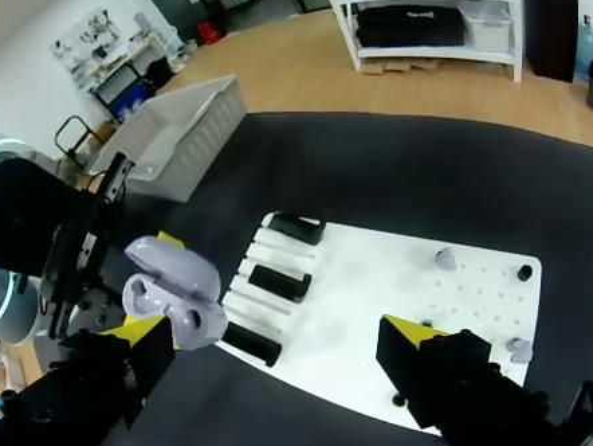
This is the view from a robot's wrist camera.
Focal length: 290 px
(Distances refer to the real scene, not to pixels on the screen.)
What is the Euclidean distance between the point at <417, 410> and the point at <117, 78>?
4.592 meters.
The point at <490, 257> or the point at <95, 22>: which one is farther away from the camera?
The point at <95, 22>.
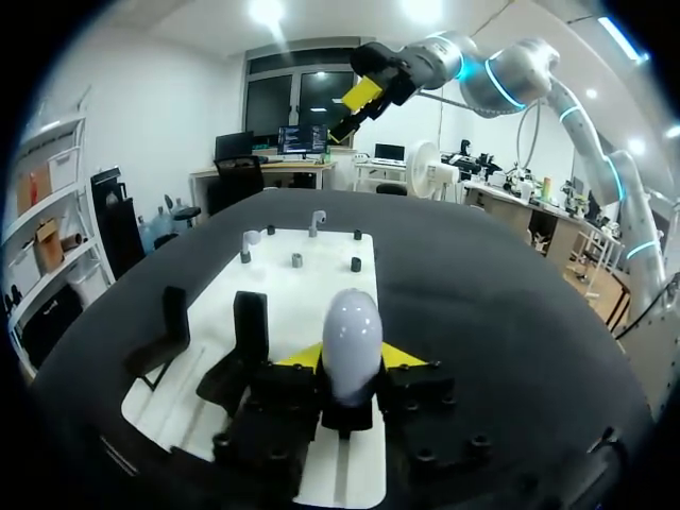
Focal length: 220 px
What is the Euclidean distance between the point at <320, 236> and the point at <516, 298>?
0.260 meters.
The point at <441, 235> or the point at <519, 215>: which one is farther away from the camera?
The point at <519, 215>.
